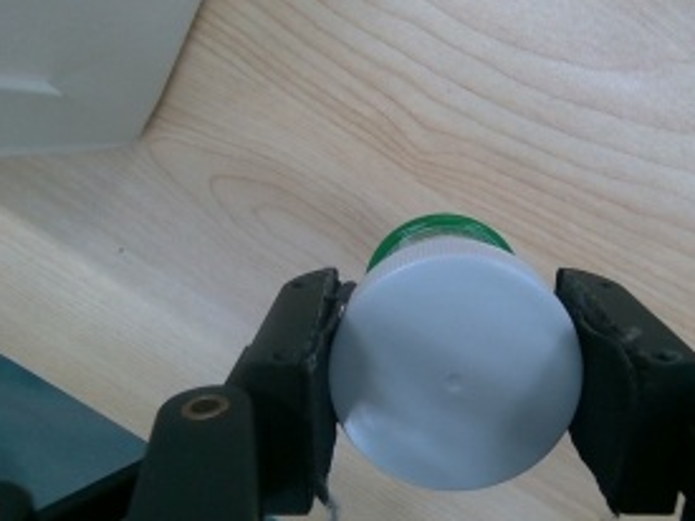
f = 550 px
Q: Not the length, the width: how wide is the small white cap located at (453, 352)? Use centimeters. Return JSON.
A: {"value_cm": 3.9}
